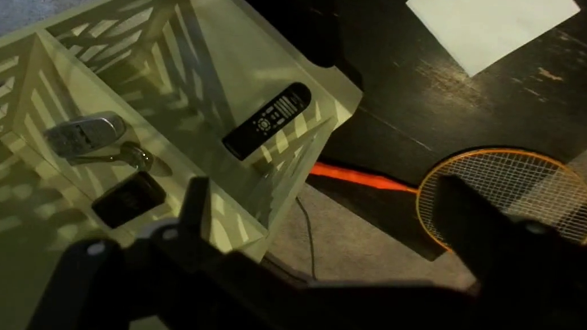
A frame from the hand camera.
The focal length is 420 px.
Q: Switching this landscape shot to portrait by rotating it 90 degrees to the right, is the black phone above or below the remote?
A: Above
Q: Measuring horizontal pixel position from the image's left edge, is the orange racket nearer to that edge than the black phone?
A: No
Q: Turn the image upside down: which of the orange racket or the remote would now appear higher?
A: The orange racket
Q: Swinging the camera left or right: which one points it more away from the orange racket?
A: Left
